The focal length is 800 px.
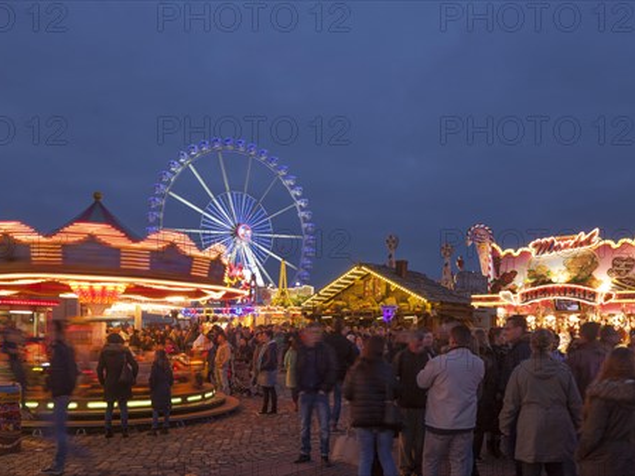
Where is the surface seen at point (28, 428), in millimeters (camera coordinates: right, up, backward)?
(-4291, -2840, -11714)

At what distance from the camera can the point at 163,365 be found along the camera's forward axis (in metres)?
11.7

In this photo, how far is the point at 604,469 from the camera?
16.1 ft

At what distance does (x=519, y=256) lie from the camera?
3170cm

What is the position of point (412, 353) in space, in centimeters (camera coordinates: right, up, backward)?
(87, -107, -736)

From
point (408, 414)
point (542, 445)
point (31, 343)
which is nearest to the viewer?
point (542, 445)

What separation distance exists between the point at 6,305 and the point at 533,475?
15.2 metres

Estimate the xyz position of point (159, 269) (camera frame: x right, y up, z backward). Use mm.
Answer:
(-2831, -557, -14138)

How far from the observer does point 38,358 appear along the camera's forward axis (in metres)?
14.8

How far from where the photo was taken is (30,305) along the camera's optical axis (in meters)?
19.5

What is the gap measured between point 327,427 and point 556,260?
23.3 metres

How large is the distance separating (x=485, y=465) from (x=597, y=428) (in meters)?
4.22

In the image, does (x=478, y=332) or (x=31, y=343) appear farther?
(x=31, y=343)

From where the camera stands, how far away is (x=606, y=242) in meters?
28.8

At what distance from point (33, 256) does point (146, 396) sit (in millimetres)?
3042

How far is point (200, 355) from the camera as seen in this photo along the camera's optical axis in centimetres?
1589

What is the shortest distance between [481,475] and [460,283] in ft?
84.7

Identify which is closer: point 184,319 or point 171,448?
point 171,448

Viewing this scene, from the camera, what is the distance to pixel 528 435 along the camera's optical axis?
5.66m

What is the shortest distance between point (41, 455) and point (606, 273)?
2341cm

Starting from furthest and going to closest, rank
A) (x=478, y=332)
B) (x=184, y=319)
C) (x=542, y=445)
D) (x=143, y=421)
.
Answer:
(x=184, y=319) > (x=143, y=421) > (x=478, y=332) > (x=542, y=445)

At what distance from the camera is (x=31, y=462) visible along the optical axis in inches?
365

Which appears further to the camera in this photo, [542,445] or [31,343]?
[31,343]
